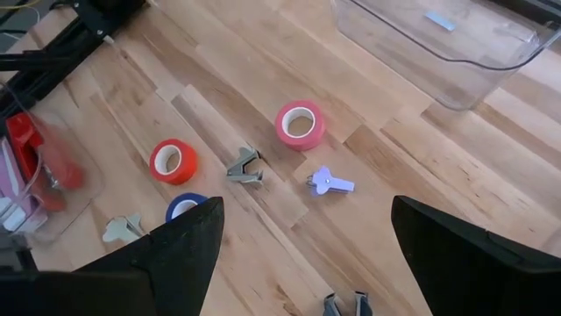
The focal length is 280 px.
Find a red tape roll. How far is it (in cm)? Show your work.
Location: (172, 147)
Opposite edges: (152, 152), (194, 173)
Span in the image = √((194 − 152)² + (173 − 152)²) = 47 px
Real span ≈ 6.8 cm
Distance = focal length × real span / span in the image = 280 × 6.8 / 47 = 40.5 cm
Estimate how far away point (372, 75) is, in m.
0.39
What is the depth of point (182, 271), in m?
0.07
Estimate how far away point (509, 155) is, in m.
0.32
